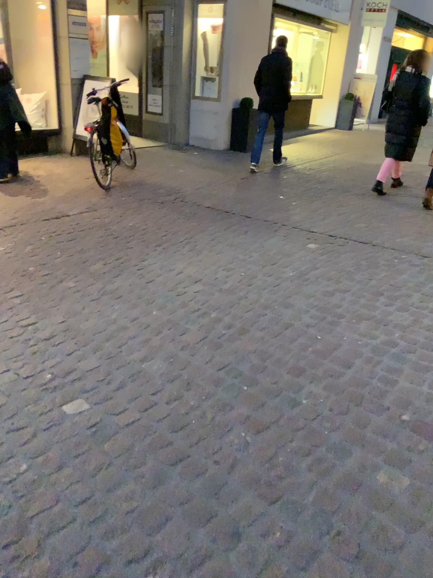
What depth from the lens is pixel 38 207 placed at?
4.95 m

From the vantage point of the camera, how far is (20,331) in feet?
8.38

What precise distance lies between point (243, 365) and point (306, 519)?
88 cm

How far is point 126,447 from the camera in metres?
1.75

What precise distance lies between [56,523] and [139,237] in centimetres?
288

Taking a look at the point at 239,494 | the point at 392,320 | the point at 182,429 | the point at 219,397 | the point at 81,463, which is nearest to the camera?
the point at 239,494

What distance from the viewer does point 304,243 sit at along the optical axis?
3.97m

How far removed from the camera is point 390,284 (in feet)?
10.4

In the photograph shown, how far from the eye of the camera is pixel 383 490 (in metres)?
1.58

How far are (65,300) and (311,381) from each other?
1.61 meters

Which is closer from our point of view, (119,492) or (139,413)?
(119,492)

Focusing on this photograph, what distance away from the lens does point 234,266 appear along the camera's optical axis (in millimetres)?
3484

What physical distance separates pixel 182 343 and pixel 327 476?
106 cm

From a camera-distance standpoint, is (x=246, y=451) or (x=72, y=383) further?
(x=72, y=383)

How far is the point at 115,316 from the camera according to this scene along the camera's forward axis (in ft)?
9.02

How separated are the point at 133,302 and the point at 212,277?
24.6 inches

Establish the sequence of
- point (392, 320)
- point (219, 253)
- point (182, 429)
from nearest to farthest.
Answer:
point (182, 429) < point (392, 320) < point (219, 253)

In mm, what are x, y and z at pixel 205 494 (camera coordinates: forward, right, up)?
(1547, -34, -686)

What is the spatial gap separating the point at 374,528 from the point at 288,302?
161cm

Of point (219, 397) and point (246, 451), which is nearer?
point (246, 451)

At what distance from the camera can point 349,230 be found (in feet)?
14.2

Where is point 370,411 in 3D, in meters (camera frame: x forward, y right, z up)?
(1.95, 0.63, -0.52)

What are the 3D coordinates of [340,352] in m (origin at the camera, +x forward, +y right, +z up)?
(2.39, 0.63, -0.35)
